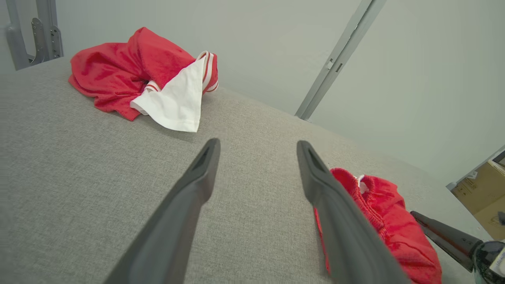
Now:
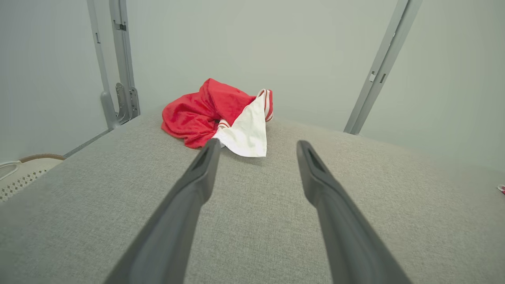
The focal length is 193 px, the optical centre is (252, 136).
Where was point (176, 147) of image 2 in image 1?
[82, 108]
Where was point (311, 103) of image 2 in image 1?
[268, 82]
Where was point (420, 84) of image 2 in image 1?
[370, 79]
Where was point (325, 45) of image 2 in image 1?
[290, 20]
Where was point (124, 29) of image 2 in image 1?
out of view
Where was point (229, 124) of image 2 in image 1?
[159, 88]
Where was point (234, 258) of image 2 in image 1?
hidden
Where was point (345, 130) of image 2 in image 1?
[296, 114]
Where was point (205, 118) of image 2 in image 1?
[128, 76]
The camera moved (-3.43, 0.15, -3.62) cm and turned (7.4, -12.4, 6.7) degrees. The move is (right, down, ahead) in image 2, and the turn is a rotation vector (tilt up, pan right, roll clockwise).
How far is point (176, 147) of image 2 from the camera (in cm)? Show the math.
Match in image 1: (82, 108)
Lens distortion: too large to triangulate
Estimated depth ~ 30.2 cm
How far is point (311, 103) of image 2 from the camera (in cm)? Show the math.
Match in image 1: (268, 82)
Lens distortion: small
Without the rotation = (268, 82) rotated by (-7.4, 12.4, -6.7) degrees = (305, 103)
Shift in x = 305 - 311 = -6 px, too small to triangulate
Estimated depth ~ 71.7 cm
